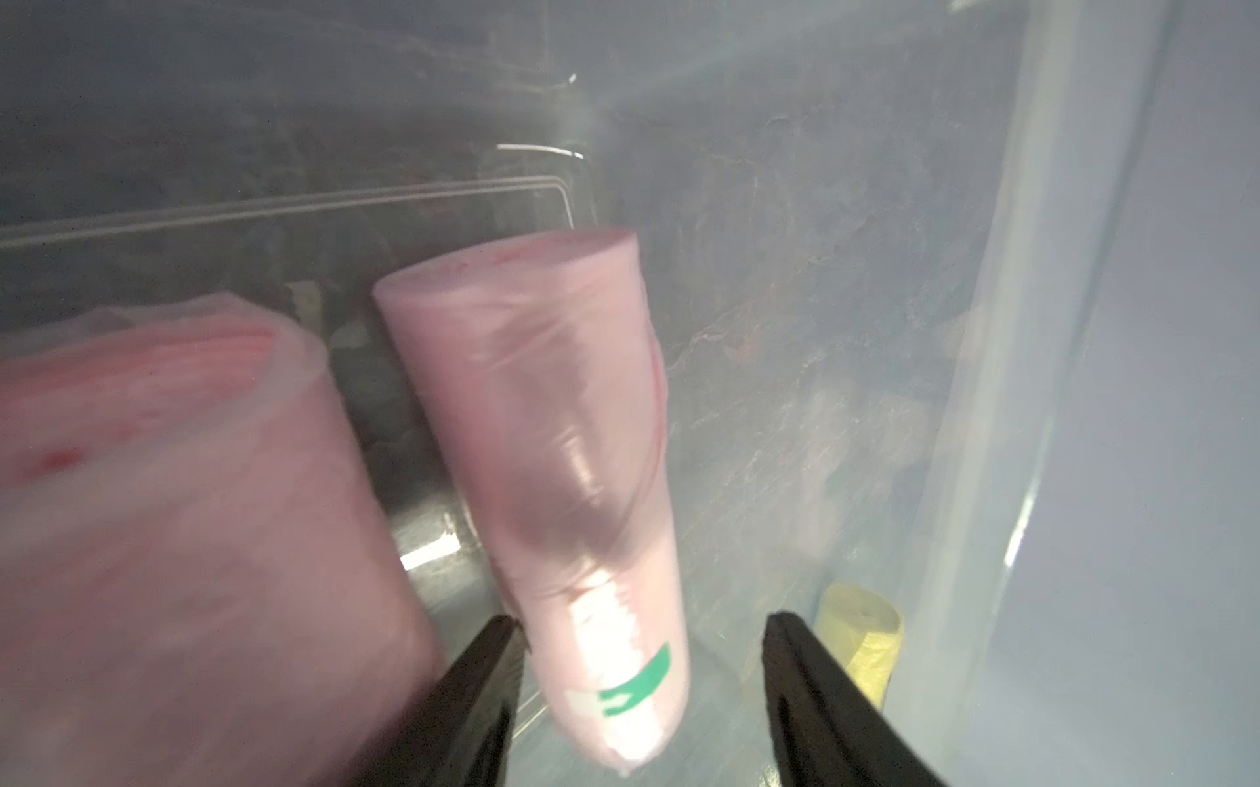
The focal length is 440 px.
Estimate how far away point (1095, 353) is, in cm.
33.5
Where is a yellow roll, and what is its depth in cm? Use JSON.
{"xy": [860, 632], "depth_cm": 27.6}
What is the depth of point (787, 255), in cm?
17.8
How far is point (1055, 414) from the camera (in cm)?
36.1
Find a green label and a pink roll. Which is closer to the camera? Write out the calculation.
Green label: pixel (623, 698), depth ≈ 10.9 cm
Pink roll: pixel (571, 493), depth ≈ 8.8 cm
Comparison: 8.8 < 10.9
Closer to the camera: pink roll
